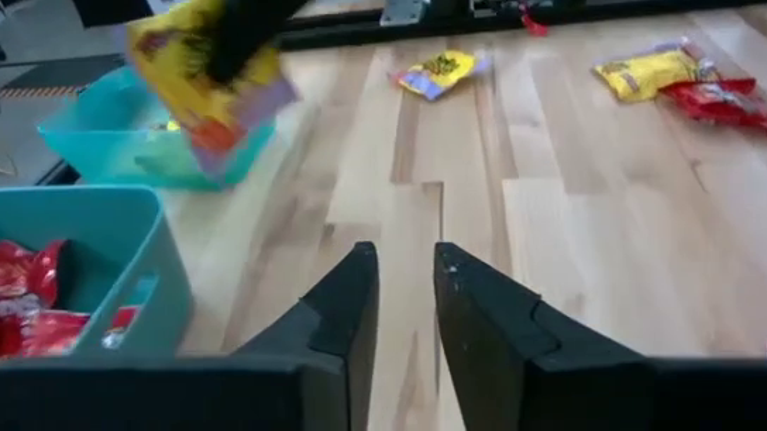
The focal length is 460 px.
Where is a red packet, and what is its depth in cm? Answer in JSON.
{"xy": [722, 102], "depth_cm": 34.9}
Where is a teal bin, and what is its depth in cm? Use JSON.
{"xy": [93, 220], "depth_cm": 29.9}
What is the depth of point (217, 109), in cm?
21.9
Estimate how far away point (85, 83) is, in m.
2.998
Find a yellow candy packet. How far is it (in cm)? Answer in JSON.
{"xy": [637, 73], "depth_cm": 40.9}
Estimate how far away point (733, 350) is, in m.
0.224
